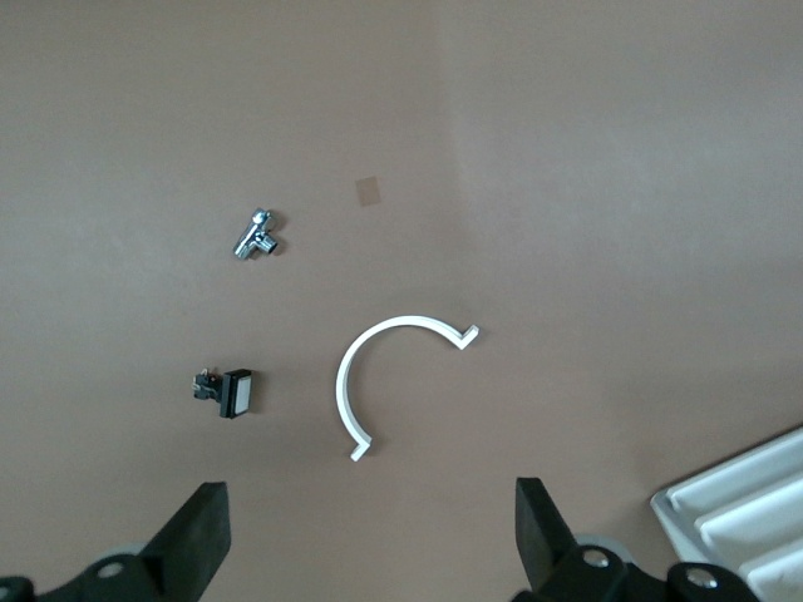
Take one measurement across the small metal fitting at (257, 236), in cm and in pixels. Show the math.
True size ≈ 3.7 cm
Endpoints: (245, 229), (275, 247)
Size in the image = sqrt((275 - 245)^2 + (247 - 229)^2) = 35 px
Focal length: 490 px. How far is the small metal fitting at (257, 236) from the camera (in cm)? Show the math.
Depth = focal length * true size / size in the image = 490 * 3.7 / 35 = 51.8 cm
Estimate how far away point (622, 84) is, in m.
0.508
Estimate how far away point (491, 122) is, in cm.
51.9
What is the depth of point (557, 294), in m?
0.527
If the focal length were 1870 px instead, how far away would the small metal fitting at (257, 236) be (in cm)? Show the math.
Depth = focal length * true size / size in the image = 1870 * 3.7 / 35 = 197.7 cm
